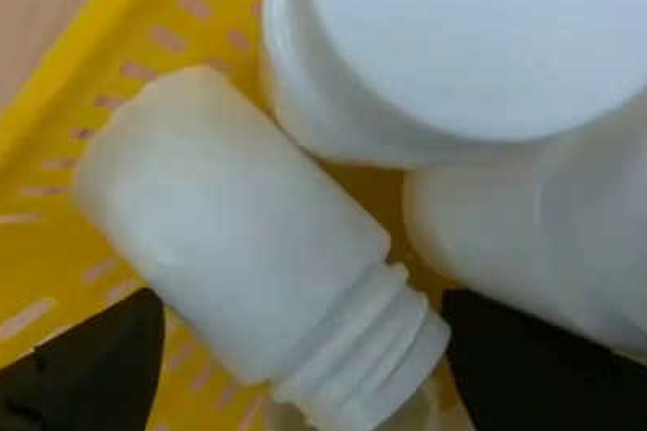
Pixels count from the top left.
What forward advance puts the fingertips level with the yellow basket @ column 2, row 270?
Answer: 0.012 metres
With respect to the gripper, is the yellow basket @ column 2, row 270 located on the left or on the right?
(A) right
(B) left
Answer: B
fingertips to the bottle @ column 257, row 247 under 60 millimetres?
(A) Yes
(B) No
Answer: A
